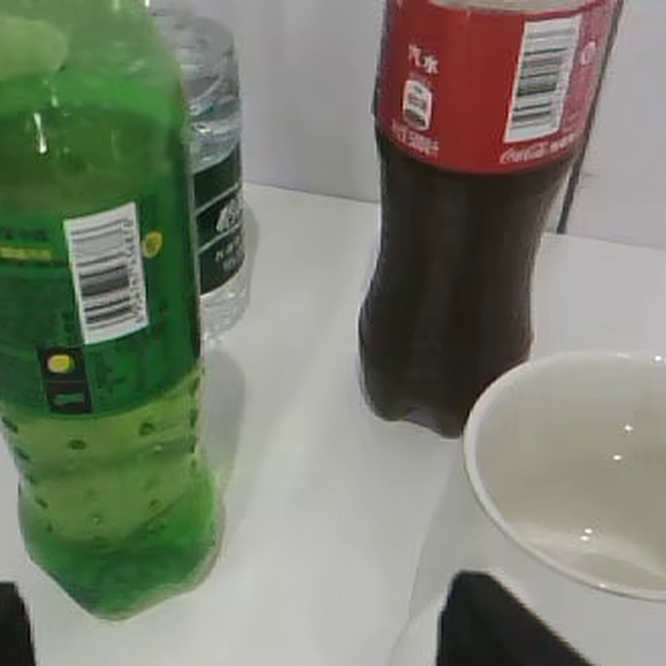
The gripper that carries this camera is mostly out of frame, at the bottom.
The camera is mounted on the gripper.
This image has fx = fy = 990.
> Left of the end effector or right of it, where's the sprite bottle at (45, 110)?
left
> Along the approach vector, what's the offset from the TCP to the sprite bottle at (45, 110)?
0.102 meters
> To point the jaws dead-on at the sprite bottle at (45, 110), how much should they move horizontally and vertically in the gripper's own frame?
left: 0.035 meters, up: 0.053 meters
